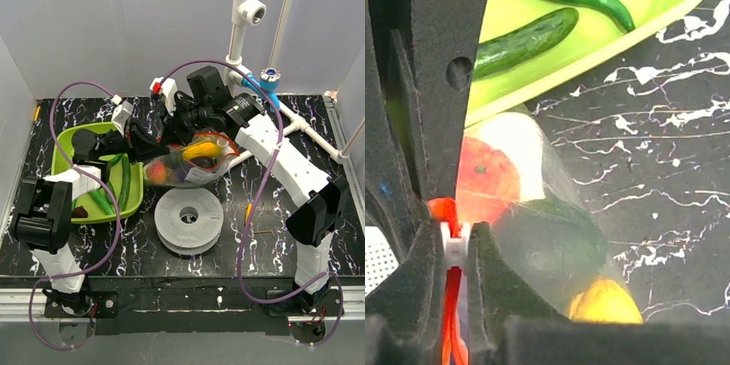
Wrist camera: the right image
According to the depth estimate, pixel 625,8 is 42.8 centimetres from the camera.
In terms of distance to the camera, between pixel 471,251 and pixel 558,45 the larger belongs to pixel 558,45.
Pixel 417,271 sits 9.8 centimetres from the camera.
